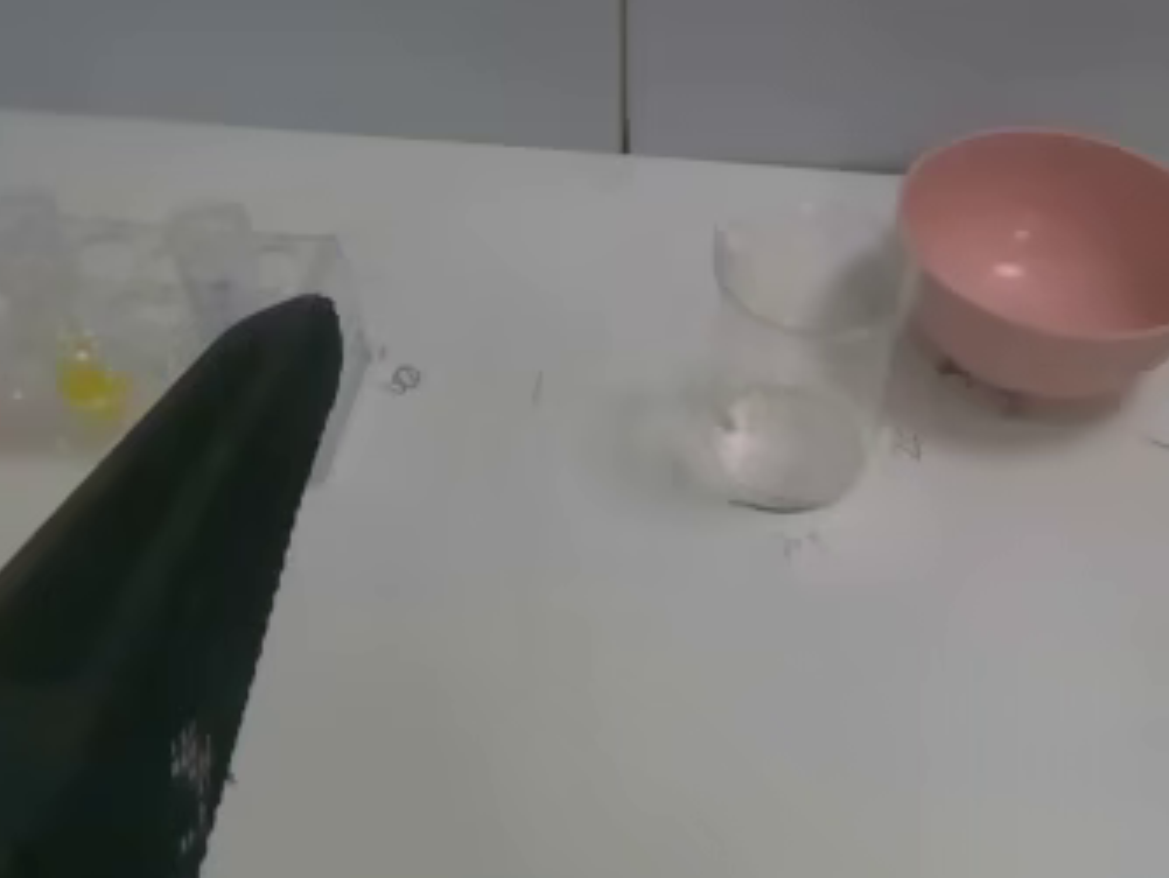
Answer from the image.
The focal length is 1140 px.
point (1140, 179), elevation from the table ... 2.5 in
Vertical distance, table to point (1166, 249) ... 1.8 in
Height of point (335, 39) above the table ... 2.4 in
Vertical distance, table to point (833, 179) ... 0.0 in
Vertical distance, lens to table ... 15.4 in
